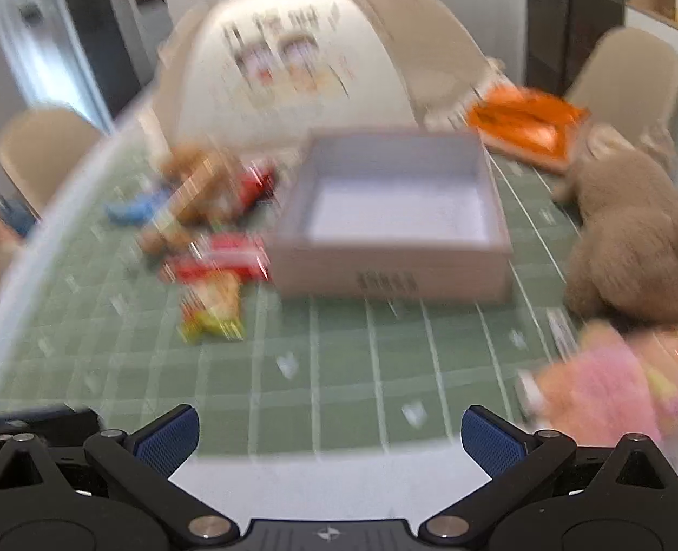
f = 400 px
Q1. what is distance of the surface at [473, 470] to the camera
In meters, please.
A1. about 0.242 meters

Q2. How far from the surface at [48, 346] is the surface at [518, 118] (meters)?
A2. about 0.634 meters

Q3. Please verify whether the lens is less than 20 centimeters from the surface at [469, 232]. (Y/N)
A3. N

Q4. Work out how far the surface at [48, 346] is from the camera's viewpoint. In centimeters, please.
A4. about 37.2 centimeters

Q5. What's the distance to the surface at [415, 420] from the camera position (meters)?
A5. about 0.276 meters

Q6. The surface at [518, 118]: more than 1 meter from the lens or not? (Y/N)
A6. N

